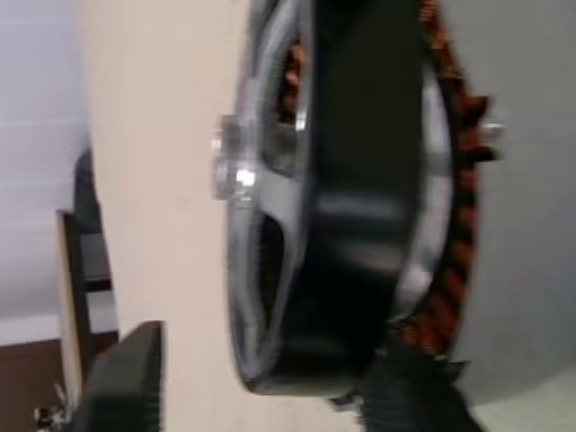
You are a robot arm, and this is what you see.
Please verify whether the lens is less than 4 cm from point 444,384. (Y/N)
N

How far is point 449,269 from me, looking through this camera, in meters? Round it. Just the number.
0.10

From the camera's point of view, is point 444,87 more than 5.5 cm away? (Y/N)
Y

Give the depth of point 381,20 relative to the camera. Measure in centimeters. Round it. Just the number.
9

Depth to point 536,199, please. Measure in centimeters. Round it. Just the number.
9

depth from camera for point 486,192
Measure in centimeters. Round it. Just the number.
9

